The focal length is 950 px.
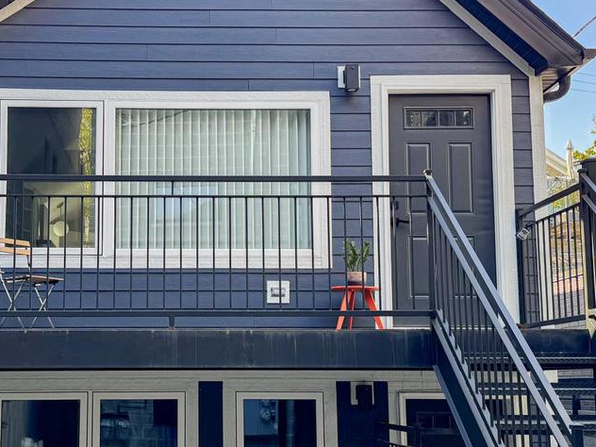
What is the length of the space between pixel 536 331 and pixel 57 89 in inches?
161

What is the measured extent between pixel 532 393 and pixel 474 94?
405 centimetres

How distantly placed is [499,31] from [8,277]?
172 inches

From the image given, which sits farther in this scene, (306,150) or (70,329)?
(306,150)

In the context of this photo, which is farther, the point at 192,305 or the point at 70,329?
the point at 192,305

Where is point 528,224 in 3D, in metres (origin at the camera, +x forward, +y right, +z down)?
(7.44, 1.74, 0.02)

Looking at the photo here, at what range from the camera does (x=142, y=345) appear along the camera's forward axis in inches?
236

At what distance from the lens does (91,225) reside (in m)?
7.38

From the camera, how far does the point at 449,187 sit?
777cm

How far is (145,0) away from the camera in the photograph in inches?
306

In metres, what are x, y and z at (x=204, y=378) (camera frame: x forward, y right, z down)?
(7.59, -0.76, 1.25)

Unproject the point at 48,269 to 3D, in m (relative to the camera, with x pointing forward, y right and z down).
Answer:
(6.96, -1.87, 0.34)

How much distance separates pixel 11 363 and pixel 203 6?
3476mm

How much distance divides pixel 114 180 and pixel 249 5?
255 centimetres

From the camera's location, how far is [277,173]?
25.5 feet

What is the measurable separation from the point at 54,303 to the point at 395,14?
11.9 feet

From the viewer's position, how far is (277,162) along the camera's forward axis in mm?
7758

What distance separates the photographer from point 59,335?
19.4ft

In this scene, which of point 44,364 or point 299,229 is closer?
point 44,364

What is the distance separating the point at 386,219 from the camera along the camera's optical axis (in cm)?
756

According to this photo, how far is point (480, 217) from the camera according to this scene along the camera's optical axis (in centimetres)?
773
